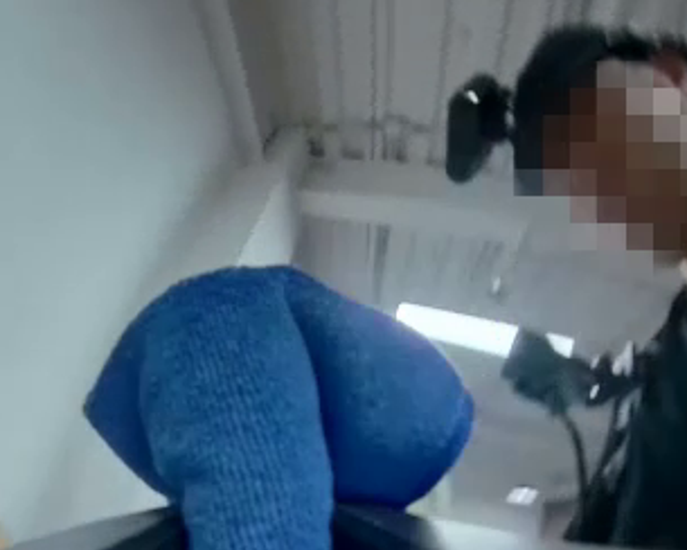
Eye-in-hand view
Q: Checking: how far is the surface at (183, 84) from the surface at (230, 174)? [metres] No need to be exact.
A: 0.5 metres.
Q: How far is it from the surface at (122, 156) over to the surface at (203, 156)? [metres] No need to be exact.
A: 0.5 metres.
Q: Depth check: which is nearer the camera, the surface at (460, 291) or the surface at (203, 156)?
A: The surface at (203, 156).
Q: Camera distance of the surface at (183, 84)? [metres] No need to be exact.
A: 1.2 metres.
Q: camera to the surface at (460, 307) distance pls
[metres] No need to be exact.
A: 3.0 metres.
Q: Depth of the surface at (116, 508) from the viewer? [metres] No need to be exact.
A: 0.7 metres.
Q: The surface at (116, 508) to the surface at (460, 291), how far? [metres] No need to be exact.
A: 2.7 metres.
